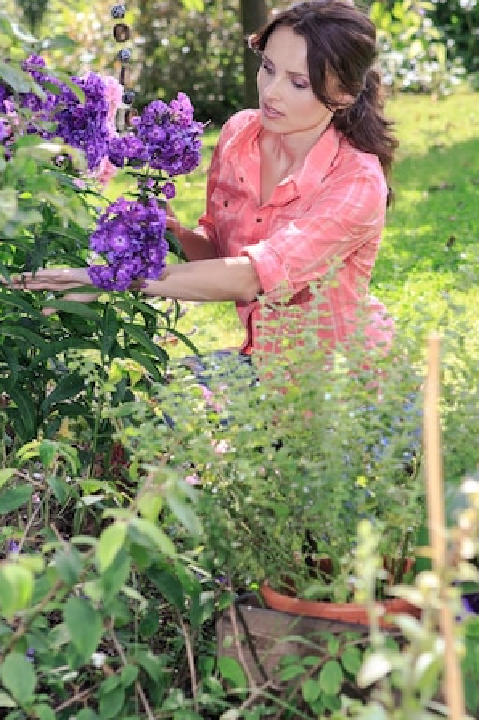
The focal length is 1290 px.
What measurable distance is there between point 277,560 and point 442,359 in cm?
47

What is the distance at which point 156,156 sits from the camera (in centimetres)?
262

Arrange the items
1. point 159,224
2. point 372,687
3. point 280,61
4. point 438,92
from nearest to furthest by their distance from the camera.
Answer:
point 372,687, point 159,224, point 280,61, point 438,92

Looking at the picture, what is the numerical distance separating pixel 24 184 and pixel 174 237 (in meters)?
0.85

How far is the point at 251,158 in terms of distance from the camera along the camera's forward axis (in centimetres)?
324

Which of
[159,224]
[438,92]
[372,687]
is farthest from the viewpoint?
[438,92]

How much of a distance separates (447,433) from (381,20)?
6.63 meters

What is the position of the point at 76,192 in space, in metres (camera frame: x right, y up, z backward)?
(-0.34, 0.35, -2.72)

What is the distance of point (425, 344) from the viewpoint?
2209 mm

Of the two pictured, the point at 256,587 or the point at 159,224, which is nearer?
the point at 256,587

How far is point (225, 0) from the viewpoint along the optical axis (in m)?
9.76

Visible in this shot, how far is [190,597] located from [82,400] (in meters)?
0.84

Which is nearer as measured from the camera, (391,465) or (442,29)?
(391,465)

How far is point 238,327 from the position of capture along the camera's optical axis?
4642 millimetres

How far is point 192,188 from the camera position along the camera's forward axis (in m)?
7.45

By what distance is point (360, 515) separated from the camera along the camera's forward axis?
6.57 feet

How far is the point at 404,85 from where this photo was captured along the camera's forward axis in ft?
32.9

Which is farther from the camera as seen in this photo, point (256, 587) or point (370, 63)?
point (370, 63)

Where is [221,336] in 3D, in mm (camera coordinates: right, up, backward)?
(-65, 82, -4527)

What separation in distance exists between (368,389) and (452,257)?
132 inches

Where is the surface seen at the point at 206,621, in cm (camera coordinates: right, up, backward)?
(-6, -46, -227)

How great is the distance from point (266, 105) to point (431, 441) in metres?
1.88

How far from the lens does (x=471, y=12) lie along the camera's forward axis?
10.8m
